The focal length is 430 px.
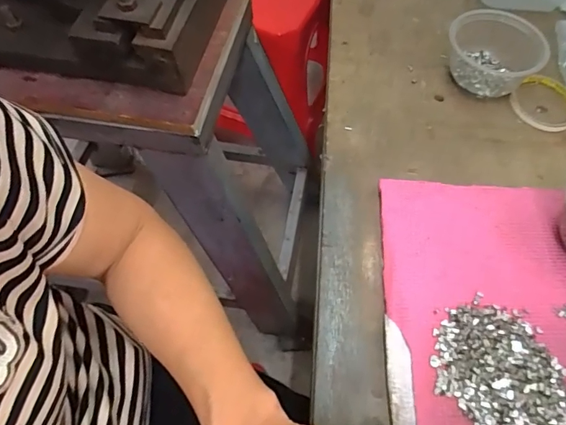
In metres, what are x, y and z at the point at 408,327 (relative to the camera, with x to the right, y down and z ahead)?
(0.108, 0.098, 0.365)

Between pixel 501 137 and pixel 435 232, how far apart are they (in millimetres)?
164

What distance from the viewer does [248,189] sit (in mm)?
1202

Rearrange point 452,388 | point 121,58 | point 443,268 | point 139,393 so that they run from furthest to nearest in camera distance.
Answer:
1. point 121,58
2. point 139,393
3. point 443,268
4. point 452,388

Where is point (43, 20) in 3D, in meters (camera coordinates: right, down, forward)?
(-0.298, -0.243, 0.556)

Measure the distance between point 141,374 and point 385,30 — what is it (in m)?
0.50

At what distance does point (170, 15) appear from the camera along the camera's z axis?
0.51 m

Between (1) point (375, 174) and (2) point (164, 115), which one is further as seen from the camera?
(2) point (164, 115)

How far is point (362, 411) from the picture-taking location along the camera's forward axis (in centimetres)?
34.9

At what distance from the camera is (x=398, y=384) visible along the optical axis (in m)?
0.34

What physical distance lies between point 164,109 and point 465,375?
0.45 metres

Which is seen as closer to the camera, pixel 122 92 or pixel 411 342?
pixel 411 342

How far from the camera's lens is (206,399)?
1.050 feet

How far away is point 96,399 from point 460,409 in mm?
305

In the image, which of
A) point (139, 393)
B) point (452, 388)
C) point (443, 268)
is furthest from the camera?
point (139, 393)

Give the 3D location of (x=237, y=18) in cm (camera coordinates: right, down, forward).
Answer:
(-6.8, -29.2, 63.0)

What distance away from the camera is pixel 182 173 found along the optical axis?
632 millimetres

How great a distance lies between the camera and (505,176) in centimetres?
43.8

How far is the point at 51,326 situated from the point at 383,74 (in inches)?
16.90

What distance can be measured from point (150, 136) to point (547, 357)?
1.644 feet

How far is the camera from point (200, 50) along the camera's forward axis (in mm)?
499

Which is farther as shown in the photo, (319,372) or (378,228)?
(378,228)

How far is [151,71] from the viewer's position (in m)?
0.53
